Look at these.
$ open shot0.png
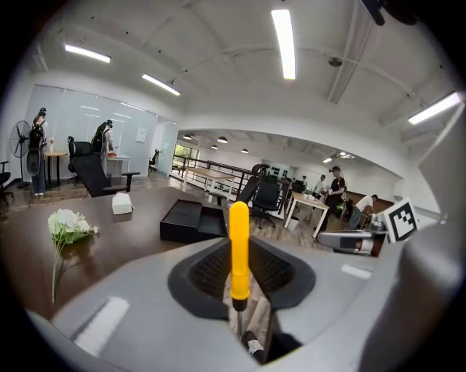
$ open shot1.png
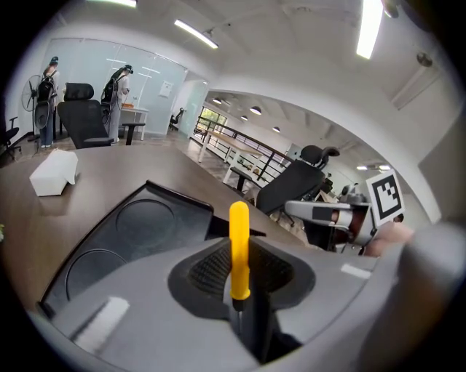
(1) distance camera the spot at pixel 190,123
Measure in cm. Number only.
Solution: 388
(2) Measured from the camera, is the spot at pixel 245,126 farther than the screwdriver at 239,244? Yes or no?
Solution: Yes.
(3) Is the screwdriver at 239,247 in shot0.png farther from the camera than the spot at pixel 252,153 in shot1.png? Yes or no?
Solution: No.
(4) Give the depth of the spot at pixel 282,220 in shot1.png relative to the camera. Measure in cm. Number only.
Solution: 193
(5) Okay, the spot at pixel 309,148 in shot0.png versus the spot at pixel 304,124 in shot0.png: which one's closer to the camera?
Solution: spot at pixel 304,124 in shot0.png
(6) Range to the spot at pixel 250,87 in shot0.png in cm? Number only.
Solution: 258
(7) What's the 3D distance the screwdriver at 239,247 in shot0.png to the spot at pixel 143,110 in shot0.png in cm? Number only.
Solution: 476
